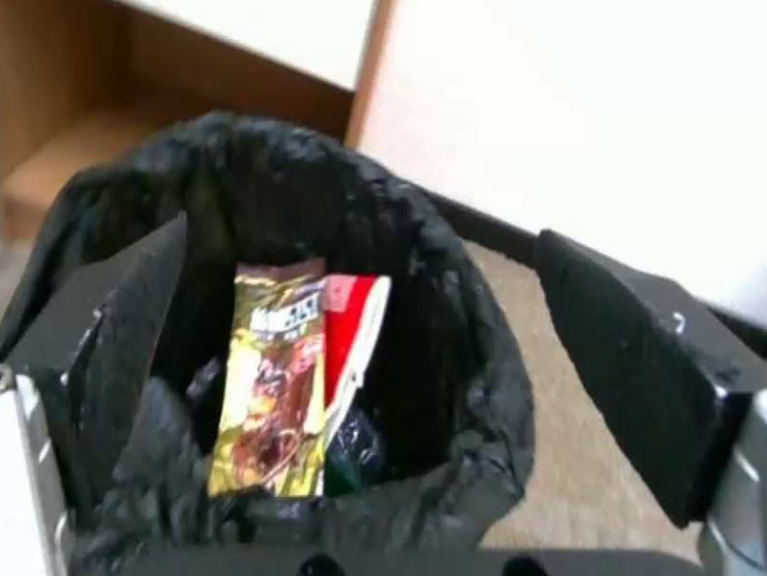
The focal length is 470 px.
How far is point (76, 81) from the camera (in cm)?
61.7
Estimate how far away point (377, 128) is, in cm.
77.9
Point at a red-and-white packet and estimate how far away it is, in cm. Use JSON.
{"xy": [355, 322], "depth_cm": 34.9}
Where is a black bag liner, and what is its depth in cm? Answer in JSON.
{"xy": [478, 322], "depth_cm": 27.6}
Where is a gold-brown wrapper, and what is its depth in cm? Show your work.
Location: (272, 388)
Endpoints: (227, 376), (323, 378)
Size in pixels = √((323 − 227)² + (378 − 376)²) = 96 px
Physical size ≈ 7.1 cm
Distance = focal length × physical size / size in pixels = 470 × 7.1 / 96 = 34.8 cm
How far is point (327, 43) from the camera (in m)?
0.392
